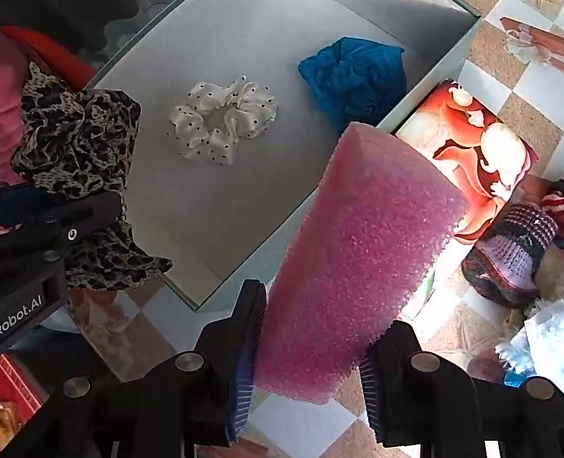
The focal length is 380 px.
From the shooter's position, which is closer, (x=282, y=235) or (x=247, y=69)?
(x=282, y=235)

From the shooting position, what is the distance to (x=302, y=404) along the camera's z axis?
0.287 m

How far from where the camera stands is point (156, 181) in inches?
13.55

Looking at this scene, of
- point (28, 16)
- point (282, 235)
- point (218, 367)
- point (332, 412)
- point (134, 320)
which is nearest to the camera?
point (218, 367)

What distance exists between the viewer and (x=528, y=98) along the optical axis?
289mm

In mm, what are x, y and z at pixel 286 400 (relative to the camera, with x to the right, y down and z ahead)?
(1, 141, 290)

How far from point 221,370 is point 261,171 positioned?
0.847ft

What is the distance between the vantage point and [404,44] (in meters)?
0.319

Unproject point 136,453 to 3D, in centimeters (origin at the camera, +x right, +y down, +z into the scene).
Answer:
(-2.6, 4.1, 5.6)

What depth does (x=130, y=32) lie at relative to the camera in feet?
3.585

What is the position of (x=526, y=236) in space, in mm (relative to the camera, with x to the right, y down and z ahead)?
(171, 9, 229)

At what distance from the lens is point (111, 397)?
0.247ft

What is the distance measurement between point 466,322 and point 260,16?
0.353 m

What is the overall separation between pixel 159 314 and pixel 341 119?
0.752 feet

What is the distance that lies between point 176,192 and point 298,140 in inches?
4.74

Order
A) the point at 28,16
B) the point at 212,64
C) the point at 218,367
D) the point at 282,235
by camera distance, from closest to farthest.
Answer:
the point at 218,367 < the point at 282,235 < the point at 212,64 < the point at 28,16

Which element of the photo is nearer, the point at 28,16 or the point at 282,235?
the point at 282,235

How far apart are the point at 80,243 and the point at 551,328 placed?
0.272 metres

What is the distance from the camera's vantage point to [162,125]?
0.354 meters

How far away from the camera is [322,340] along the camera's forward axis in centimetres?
9.5

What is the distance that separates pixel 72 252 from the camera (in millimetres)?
151

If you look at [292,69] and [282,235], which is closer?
[282,235]

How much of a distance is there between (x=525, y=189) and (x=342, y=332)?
275mm
